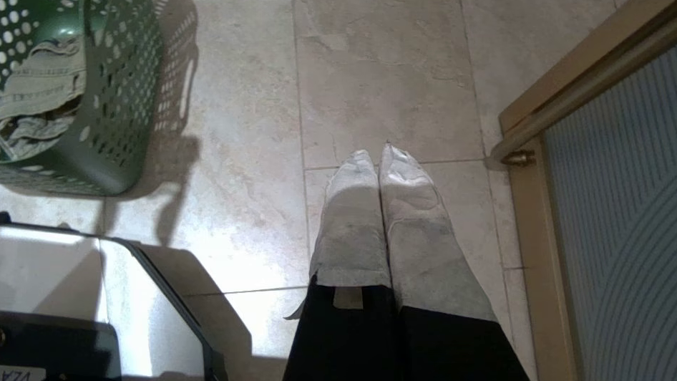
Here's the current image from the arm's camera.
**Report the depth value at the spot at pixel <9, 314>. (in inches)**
19.5 in.

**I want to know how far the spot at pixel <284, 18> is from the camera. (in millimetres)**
879 mm.

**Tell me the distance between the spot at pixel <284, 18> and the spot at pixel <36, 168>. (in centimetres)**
54.0 cm.

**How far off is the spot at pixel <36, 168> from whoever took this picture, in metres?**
0.505 m.

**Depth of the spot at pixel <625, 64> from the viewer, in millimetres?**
436 mm.

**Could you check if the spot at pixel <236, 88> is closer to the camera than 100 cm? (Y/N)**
Y.

